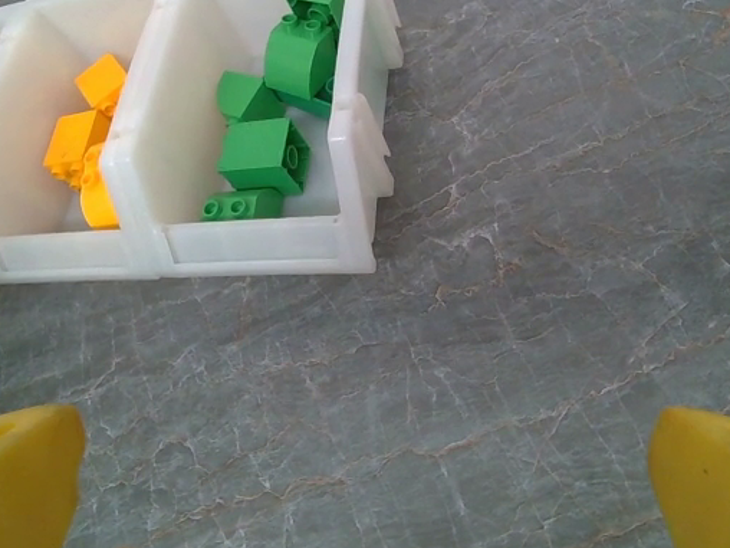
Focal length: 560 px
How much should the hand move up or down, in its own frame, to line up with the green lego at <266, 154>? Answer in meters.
Shift 0.025 meters down.
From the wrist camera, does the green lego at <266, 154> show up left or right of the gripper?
The answer is left.
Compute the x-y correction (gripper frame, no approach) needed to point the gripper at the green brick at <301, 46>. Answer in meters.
Go 0.036 meters left and 0.025 meters up.
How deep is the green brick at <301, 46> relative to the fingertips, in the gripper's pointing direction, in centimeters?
Still 25.0 centimeters.
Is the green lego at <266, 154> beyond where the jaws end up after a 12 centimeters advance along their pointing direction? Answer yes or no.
Yes.
